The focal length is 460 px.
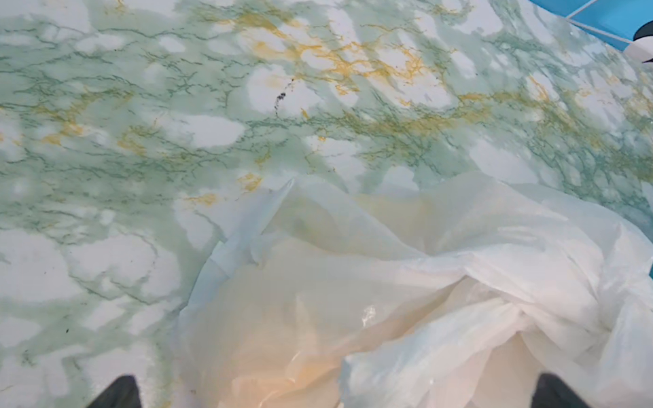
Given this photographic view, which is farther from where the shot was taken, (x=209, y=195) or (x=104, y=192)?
(x=209, y=195)

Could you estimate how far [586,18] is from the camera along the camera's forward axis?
0.612 m

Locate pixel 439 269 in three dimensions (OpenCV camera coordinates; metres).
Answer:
(0.049, 0.024, 0.199)

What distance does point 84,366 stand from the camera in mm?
245

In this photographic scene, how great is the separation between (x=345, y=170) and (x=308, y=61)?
3.59 inches

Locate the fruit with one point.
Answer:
[267, 371]

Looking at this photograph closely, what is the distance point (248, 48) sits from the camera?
1.120 ft

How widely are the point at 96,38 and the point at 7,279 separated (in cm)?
14.6

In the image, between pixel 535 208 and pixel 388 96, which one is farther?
pixel 388 96

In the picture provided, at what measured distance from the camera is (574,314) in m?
0.209

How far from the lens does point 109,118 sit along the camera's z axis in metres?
0.281

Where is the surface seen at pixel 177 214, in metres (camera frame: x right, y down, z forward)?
(-0.091, 0.003, 0.285)

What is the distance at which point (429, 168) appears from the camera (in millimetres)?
390

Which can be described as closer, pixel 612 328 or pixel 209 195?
pixel 612 328

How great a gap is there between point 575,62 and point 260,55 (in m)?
0.421

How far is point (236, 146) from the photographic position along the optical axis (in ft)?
1.033

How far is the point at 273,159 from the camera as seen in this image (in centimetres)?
32.5

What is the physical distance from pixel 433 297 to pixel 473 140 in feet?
0.847
